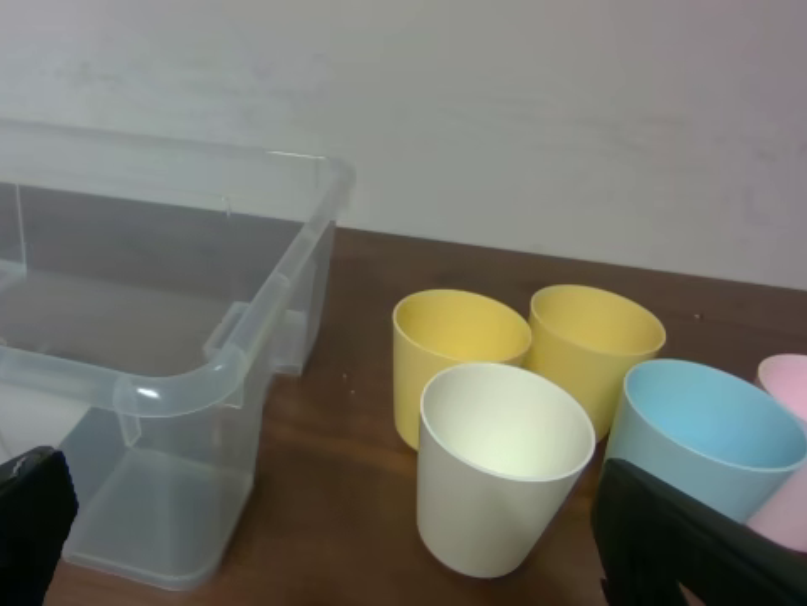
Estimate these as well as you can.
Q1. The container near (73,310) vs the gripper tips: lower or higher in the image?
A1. higher

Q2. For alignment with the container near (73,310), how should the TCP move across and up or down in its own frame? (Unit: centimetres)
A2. 20.2 left, 11.5 down

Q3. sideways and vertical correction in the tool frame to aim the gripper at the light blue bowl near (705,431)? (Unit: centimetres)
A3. 19.4 right, 10.5 down

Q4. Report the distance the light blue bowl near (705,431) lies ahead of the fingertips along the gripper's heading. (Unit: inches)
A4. 6.1

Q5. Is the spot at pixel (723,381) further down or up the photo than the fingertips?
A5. up

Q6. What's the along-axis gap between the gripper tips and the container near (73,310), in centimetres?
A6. 31.7

